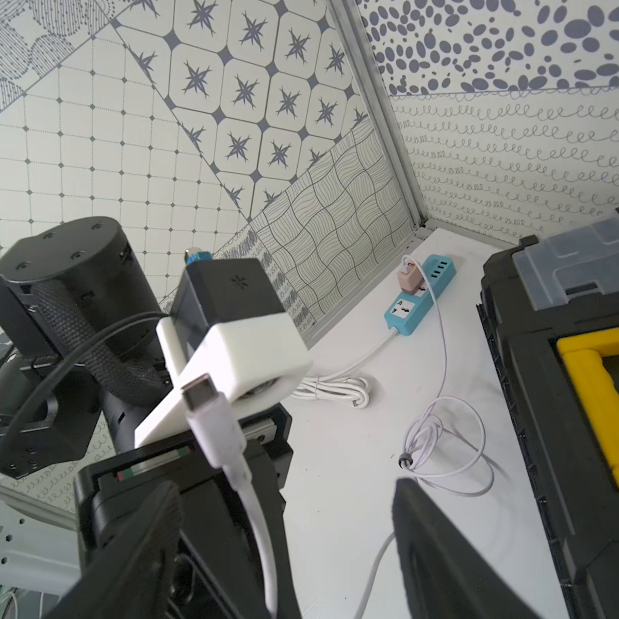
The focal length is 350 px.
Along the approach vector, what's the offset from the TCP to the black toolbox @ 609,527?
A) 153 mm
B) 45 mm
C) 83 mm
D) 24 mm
C

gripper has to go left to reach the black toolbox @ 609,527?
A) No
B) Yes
A

